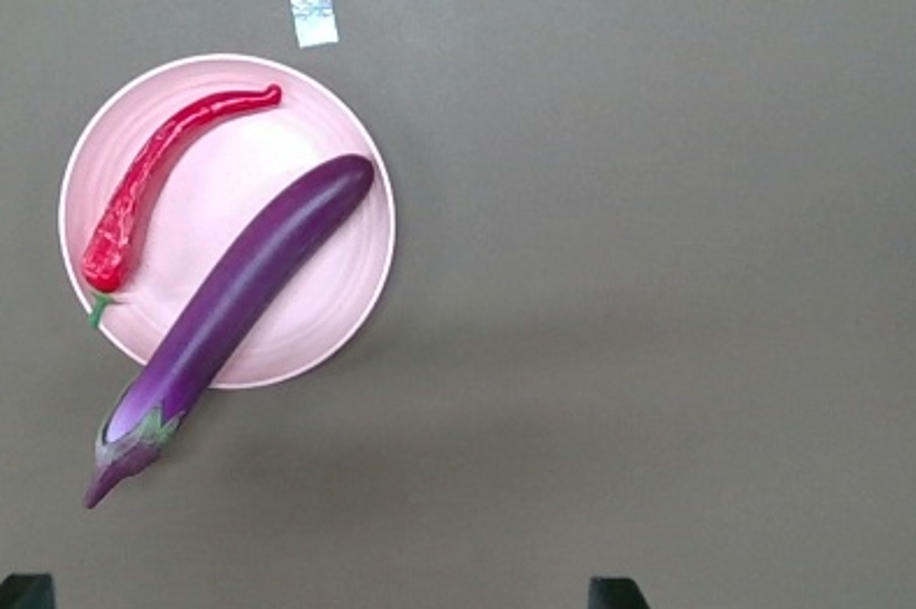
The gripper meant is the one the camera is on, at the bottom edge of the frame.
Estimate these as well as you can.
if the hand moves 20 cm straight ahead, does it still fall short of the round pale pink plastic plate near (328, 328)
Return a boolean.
true
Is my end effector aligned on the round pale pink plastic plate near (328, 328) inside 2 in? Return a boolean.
true
